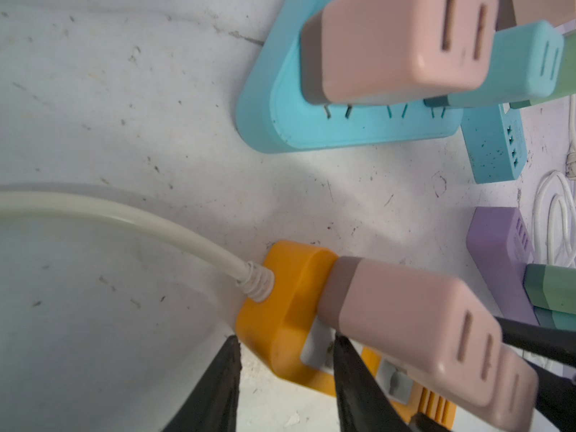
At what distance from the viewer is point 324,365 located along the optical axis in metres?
0.10

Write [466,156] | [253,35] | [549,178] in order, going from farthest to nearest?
[549,178], [466,156], [253,35]

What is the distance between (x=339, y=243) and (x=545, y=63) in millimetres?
119

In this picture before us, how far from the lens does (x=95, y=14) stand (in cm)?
8.3

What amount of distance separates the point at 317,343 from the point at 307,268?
0.091 feet

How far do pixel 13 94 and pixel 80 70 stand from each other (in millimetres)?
19

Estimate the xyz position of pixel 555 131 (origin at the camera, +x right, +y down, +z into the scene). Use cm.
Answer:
(49.0, -14.4, 43.5)

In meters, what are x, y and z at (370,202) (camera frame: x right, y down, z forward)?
(0.055, -0.008, 0.160)

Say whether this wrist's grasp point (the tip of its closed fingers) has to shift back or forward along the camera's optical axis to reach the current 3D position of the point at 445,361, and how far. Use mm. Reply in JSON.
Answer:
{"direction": "back", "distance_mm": 36}

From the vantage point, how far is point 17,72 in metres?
0.07

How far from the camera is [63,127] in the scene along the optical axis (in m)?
0.08

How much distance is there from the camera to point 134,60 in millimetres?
89

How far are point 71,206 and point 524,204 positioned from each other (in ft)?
1.58

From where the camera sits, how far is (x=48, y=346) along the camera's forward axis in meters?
0.08

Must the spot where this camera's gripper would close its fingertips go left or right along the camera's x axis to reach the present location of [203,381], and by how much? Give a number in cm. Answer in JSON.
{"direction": "left", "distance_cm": 2.5}

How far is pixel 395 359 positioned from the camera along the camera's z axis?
69 millimetres

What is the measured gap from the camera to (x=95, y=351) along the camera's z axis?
0.09 meters

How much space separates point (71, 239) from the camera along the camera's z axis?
8.1cm

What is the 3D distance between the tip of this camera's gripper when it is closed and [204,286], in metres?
0.04

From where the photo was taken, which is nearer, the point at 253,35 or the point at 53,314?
the point at 53,314

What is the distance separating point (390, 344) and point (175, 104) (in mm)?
108

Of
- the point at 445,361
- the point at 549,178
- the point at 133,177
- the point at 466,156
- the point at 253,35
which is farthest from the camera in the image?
the point at 549,178

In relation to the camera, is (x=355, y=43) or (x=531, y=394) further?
(x=531, y=394)

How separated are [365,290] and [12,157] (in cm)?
11.4

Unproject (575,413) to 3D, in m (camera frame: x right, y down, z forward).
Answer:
(0.138, 0.088, 0.115)

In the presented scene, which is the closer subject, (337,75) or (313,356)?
(337,75)

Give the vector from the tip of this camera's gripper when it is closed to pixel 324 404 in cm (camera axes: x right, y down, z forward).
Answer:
(2.1, 5.1, 4.4)
